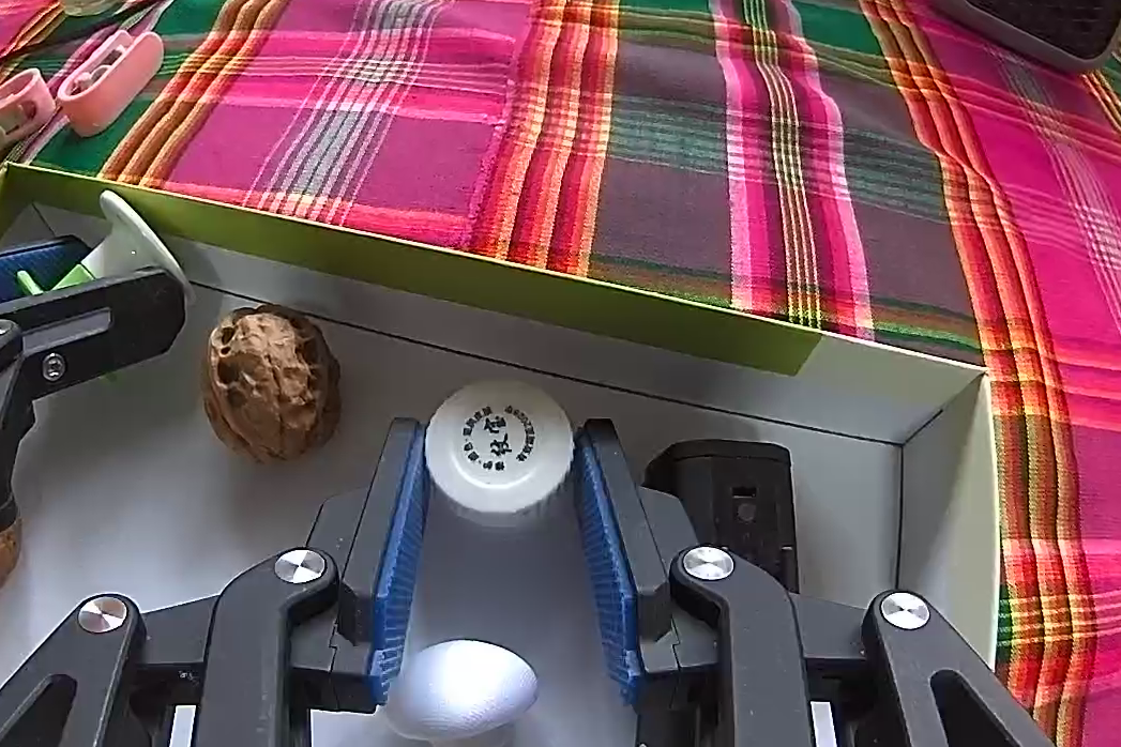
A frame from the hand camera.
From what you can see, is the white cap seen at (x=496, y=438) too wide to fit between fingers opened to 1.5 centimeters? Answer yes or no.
yes
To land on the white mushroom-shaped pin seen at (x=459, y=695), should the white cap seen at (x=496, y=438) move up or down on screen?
down
